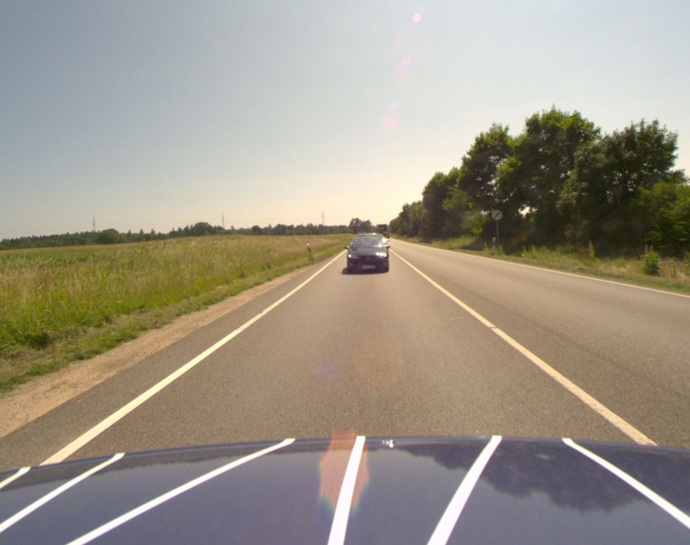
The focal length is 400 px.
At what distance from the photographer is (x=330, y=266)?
20265mm

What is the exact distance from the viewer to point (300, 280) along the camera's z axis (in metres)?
14.7

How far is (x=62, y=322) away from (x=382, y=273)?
10.7m

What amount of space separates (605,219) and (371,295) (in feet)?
52.9

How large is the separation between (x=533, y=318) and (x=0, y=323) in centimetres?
909

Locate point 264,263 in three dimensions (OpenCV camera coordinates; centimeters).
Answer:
(-392, -50, 2001)

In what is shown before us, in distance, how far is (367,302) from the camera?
9.70 meters

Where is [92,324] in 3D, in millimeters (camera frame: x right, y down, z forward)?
(-4965, 986, 8317)

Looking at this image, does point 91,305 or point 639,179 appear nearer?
point 91,305

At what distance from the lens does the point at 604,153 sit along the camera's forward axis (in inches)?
775

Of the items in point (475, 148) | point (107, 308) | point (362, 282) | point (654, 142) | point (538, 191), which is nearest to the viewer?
point (107, 308)

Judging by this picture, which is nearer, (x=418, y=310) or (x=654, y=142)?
(x=418, y=310)

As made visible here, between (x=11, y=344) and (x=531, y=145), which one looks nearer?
(x=11, y=344)

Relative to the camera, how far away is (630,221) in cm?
1846

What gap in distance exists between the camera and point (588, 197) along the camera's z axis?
66.5 ft

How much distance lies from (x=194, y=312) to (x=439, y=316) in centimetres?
551

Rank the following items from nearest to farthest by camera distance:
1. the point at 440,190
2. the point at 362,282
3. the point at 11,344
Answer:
the point at 11,344 < the point at 362,282 < the point at 440,190

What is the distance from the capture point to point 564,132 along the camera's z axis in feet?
89.1

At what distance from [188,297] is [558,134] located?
26487mm

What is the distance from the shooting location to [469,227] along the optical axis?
43184 mm

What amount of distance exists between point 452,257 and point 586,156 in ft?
29.9

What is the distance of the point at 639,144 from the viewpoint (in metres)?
18.7

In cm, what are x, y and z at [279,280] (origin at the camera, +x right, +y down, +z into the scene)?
(-255, 25, 1615)
